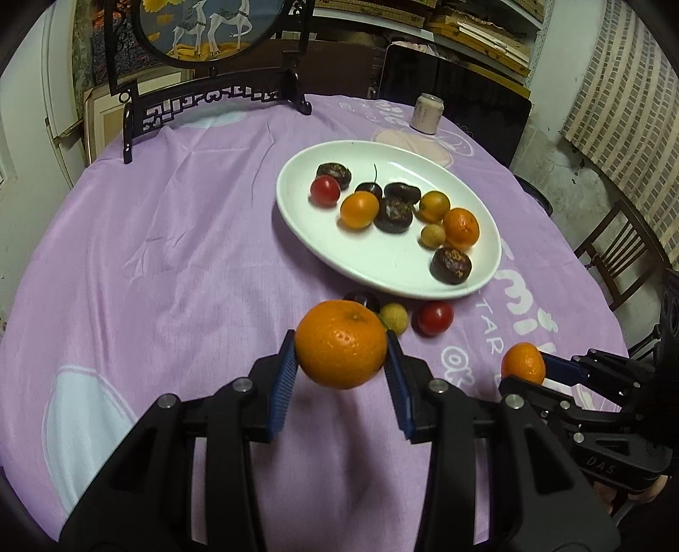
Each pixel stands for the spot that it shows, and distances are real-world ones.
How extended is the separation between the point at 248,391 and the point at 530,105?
1.840 m

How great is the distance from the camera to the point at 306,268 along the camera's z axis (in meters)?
0.228

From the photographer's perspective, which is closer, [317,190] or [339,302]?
[339,302]

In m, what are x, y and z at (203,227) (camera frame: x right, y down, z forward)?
(-0.135, -0.042, 0.232)

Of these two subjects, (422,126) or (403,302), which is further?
(422,126)

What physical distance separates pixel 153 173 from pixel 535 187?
1.827 m

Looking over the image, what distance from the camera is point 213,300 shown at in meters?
0.189

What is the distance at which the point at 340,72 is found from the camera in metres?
0.938

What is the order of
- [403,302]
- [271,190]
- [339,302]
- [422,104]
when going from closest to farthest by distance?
[339,302] → [403,302] → [271,190] → [422,104]

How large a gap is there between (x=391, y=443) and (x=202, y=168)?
37.2 centimetres

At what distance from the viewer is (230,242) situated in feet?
0.748

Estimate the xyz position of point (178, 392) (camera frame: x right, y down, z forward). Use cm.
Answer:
(-10.9, 8.4, 13.9)

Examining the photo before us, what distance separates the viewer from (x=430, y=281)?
0.763 feet

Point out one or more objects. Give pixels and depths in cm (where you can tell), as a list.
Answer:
- wooden chair (615,259)
- orange mandarin (340,344): 9.5 cm

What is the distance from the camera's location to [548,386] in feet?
0.589

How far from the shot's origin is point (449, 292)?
0.633 feet

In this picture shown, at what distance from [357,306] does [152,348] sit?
6.31 inches

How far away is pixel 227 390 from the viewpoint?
0.240ft
